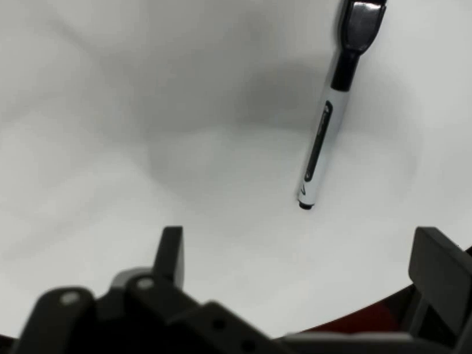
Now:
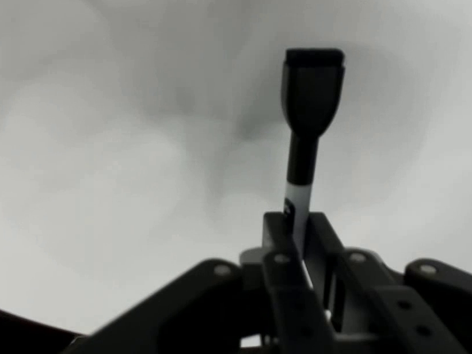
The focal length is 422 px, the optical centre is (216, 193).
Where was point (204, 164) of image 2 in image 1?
[134, 137]
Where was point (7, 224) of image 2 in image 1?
out of view
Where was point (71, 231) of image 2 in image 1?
out of view
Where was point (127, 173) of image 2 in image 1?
[52, 141]
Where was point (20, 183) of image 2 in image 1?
out of view
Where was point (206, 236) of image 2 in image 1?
[134, 220]
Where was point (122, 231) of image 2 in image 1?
[44, 209]
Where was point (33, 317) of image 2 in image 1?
out of view
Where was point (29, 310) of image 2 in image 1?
out of view
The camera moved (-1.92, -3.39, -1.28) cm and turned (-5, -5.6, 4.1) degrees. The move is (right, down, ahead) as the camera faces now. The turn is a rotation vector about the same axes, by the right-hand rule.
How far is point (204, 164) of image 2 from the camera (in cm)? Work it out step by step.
Match in image 1: (134, 137)
Lens distortion: small
With the camera's turn undone = (134, 137) rotated by (5, 5.6, -4.1) degrees = (170, 105)
Disparity in y = 105 − 164 = -59 px
Pixels from centre = 105 − 193 = -88 px
Depth = (focal length × move down − pixels from centre × move ahead) ÷ disparity = (422 × (-3.39) − (-88) × (-1.28)) ÷ (-59) = (-1430.58 − 112.64) ÷ (-59) = -1543.22 ÷ (-59) = 26.2 cm
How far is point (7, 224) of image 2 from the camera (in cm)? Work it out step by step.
Match in image 1: out of view, so can't triangulate
Estimated depth ≈ 30.7 cm
